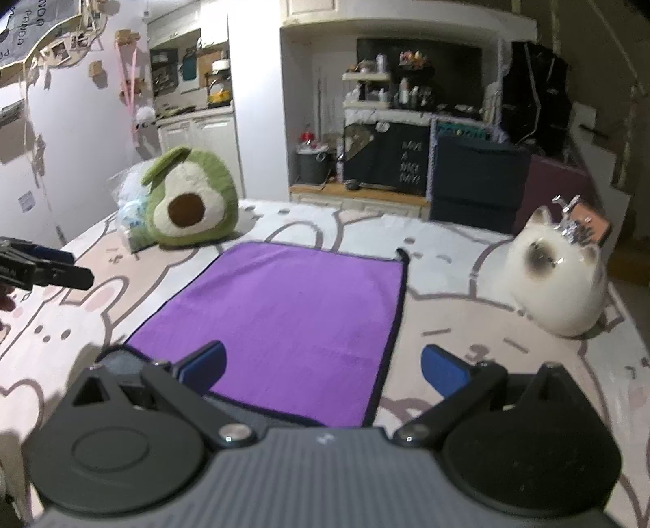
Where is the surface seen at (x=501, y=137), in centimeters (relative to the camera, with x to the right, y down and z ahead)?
(109.4, -85.4, 149.6)

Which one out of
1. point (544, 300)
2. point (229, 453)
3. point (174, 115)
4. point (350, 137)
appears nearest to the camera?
point (229, 453)

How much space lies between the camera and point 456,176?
1.03 metres

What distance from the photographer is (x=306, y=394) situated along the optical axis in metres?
0.27

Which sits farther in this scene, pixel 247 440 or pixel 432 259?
pixel 432 259

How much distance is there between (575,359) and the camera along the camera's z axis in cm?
26.5

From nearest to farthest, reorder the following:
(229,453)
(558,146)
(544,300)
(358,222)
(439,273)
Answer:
(229,453), (544,300), (439,273), (358,222), (558,146)

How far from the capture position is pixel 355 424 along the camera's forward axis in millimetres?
239

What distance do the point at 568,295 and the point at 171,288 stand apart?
540mm

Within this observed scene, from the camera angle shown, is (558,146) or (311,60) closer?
(558,146)

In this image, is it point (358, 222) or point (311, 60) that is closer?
point (358, 222)

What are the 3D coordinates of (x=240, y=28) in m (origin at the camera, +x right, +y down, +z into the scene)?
(-0.626, -1.833, 1.610)

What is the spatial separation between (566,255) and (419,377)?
23.6cm

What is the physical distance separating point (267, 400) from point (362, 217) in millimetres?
419

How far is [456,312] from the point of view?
1.165 feet

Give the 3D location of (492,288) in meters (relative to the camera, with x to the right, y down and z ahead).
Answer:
(0.242, 0.019, 0.388)

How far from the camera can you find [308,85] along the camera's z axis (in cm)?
213.2

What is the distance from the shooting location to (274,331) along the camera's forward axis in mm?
337

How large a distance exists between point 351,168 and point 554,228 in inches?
77.68

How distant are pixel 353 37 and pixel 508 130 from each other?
1377 millimetres

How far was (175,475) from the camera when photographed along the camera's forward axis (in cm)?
4.0

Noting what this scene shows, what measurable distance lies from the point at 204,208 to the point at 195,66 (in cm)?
296.5

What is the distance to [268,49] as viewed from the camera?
167.4 centimetres
